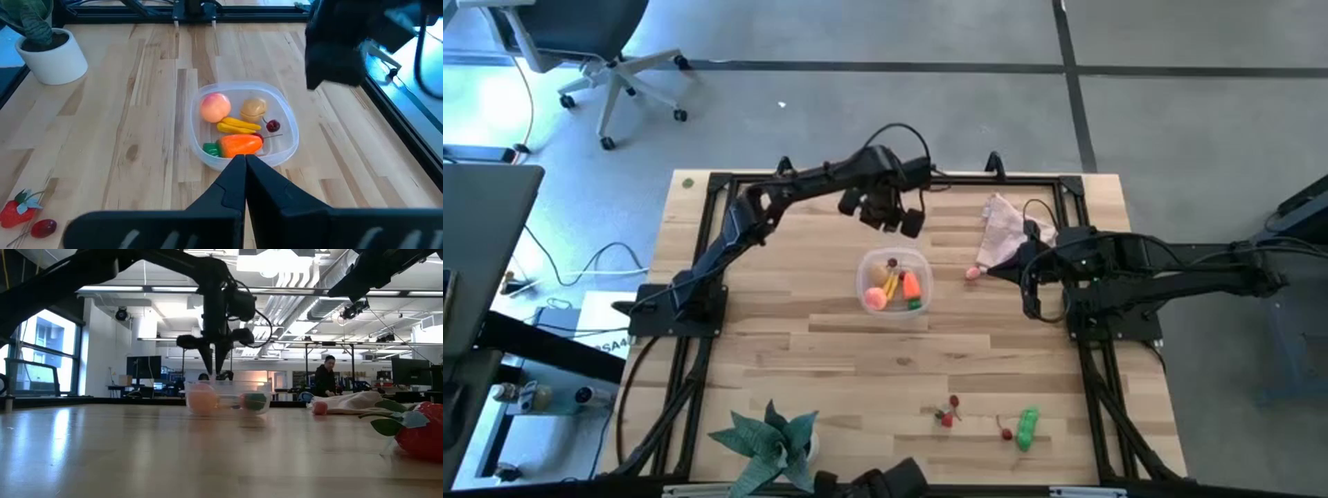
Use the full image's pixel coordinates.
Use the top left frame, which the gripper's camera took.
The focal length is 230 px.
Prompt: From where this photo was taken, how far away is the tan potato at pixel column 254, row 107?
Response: roughly 15 inches

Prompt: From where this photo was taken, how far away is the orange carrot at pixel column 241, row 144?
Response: roughly 13 inches

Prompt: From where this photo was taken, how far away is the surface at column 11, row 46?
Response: roughly 22 inches

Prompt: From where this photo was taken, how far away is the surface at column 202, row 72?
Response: roughly 21 inches

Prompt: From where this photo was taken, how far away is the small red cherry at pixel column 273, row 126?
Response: roughly 15 inches

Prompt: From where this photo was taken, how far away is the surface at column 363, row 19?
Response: roughly 9 inches

